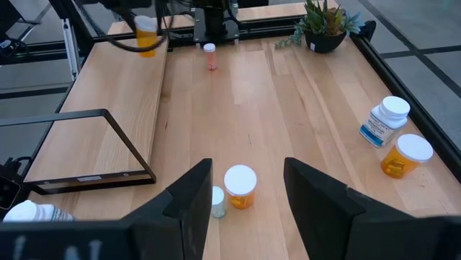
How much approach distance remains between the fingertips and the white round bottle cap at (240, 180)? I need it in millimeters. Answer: roughly 182 millimeters
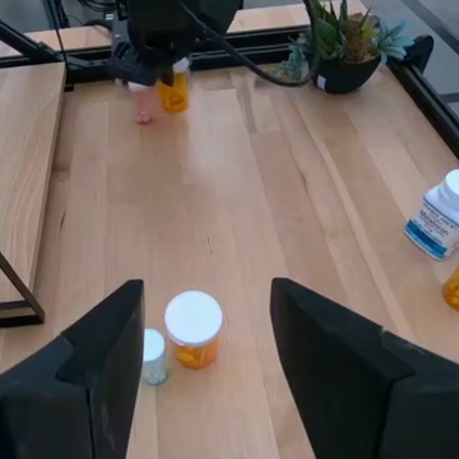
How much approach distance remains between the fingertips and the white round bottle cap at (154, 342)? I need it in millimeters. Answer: roughly 170 millimeters
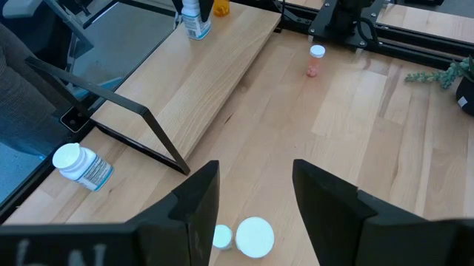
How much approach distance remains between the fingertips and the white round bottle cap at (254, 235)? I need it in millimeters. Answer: roughly 126 millimeters
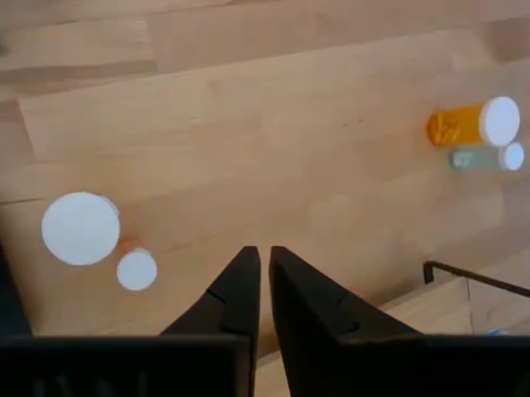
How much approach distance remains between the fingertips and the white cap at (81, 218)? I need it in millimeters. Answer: roughly 105 millimeters
